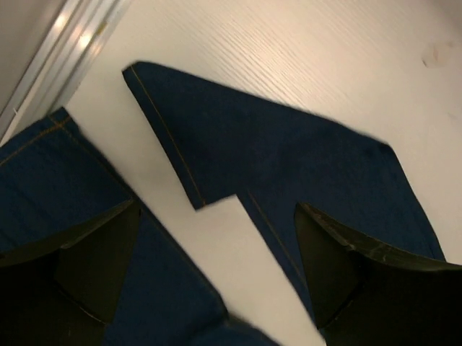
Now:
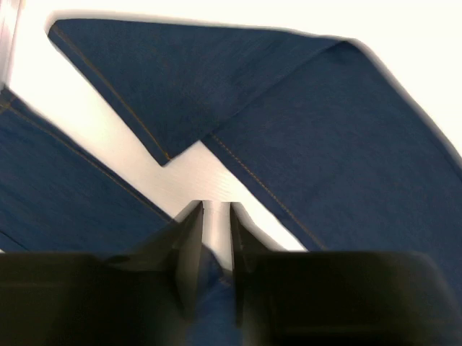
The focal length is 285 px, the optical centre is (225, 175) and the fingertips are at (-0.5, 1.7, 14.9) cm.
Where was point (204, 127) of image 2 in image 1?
[245, 185]
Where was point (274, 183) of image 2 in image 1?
[291, 243]
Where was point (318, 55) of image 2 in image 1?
[362, 150]
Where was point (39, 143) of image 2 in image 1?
[81, 165]
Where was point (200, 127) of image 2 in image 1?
[241, 184]
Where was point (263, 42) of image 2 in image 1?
[318, 127]
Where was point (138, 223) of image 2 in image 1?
[157, 257]
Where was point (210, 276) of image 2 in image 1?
[214, 316]
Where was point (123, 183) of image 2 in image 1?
[154, 218]
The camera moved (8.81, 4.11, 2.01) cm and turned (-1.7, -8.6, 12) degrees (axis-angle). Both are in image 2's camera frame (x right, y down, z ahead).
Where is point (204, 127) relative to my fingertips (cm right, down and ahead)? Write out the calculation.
Same point in image 1: (245, 185)
Lens distortion: small
With the camera's turn undone = (245, 185) rotated by (1.7, 8.6, -12) degrees = (289, 168)
Parallax in x = 289 - 204 = 85 px
Pixels from centre = 289 - 225 = 64 px
Depth = (focal length * move right - pixels from centre * move ahead) / parallax = (285 * 8.81 - 64 * 2.01) / 85 = (2510.85 - 128.64) / 85 = 2382.21 / 85 = 28.0 cm
Right of the camera = (x - centre x) * depth / focal length = (204 - 225) * 28.0 / 285 = -2.1 cm
Down from the camera = (y - centre y) * depth / focal length = (127 - 175) * 28.0 / 285 = -4.7 cm
Offset = (right, down, depth) - fingertips = (-2.1, -4.7, 28.0) - (-0.5, 1.7, 14.9) = (-1.6, -6.4, 13.1) cm
If I closed now, would that point be between the fingertips? no
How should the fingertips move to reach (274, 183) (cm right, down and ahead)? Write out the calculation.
Same point in image 1: (291, 243)
Lens distortion: small
With the camera's turn undone = (291, 243) rotated by (1.7, 8.6, -12) degrees = (350, 217)
Parallax in x = 350 - 274 = 76 px
Pixels from centre = 350 - 225 = 125 px
Depth = (focal length * move right - pixels from centre * move ahead) / parallax = (285 * 8.81 - 125 * 2.01) / 76 = (2510.85 - 251.25) / 76 = 2259.6 / 76 = 29.7 cm
Right of the camera = (x - centre x) * depth / focal length = (274 - 225) * 29.7 / 285 = 5.1 cm
Down from the camera = (y - centre y) * depth / focal length = (183 - 175) * 29.7 / 285 = 0.8 cm
Offset = (right, down, depth) - fingertips = (5.1, 0.8, 29.7) - (-0.5, 1.7, 14.9) = (5.6, -0.9, 14.8) cm
If I closed now, would that point be between the fingertips? no
